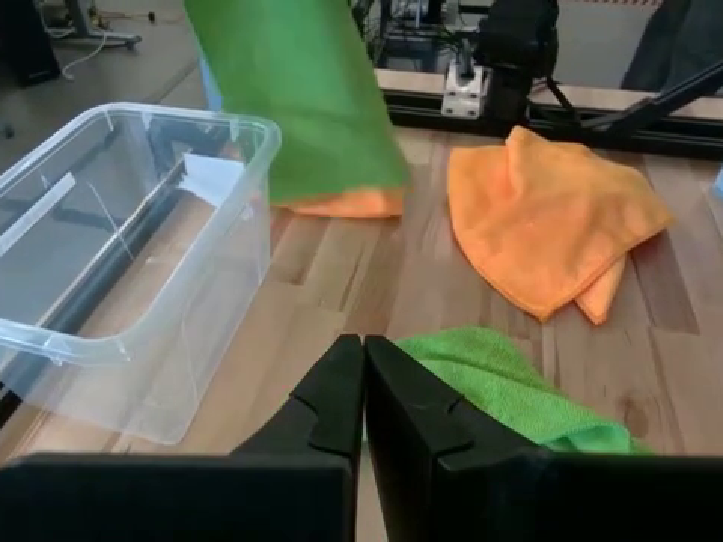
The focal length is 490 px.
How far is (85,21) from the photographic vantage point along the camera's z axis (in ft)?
10.873

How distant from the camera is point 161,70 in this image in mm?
3021

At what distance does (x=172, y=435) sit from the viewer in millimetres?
349

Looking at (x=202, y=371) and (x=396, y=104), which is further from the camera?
(x=396, y=104)

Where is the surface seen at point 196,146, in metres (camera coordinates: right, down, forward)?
(-0.149, -0.112, 0.430)

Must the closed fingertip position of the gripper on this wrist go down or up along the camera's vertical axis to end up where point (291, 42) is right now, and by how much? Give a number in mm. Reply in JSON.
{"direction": "up", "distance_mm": 226}

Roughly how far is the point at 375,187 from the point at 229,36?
20.5cm

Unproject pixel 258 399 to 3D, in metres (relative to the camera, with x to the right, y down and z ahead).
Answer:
(-0.083, 0.103, 0.385)

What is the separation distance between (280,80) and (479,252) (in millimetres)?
254

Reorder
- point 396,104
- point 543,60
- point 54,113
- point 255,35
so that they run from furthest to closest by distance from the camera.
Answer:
1. point 54,113
2. point 396,104
3. point 543,60
4. point 255,35

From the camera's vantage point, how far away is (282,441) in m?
0.059

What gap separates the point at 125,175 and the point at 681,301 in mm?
537

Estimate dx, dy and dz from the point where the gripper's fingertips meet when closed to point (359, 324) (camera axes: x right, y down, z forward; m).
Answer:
(-0.004, 0.028, 0.334)

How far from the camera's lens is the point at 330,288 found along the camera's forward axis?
47.4 cm

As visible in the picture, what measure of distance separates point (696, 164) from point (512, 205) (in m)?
0.310

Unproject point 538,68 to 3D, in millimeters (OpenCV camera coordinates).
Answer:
(213, -245, 610)

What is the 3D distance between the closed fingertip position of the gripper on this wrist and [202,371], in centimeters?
29.5

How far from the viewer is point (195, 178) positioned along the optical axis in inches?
17.70

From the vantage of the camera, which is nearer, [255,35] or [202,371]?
[202,371]

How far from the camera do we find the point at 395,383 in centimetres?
7.9

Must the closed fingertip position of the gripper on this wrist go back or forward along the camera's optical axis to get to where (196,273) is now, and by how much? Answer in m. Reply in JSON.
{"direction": "forward", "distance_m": 0.179}

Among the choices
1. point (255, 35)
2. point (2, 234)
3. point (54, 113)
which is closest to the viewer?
point (2, 234)

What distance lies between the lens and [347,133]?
492 millimetres

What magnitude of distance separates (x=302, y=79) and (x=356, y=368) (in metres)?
0.424

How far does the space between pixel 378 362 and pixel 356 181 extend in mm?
448

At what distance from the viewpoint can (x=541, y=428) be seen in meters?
0.330

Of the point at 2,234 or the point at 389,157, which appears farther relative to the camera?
the point at 389,157
